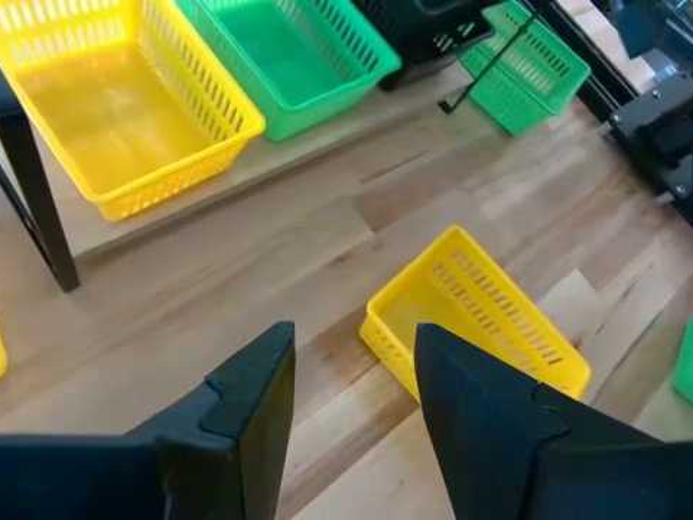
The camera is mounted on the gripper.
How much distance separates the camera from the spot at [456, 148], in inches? The depth is 19.3 inches.
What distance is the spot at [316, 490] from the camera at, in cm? Estimated at 31.2 centimetres.
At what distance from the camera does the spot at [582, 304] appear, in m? I'd say 0.465 metres.
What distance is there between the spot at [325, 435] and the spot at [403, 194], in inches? I get 8.9 inches.
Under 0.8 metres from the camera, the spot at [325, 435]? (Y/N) Y
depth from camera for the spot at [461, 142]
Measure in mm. Looks like 497 millimetres.
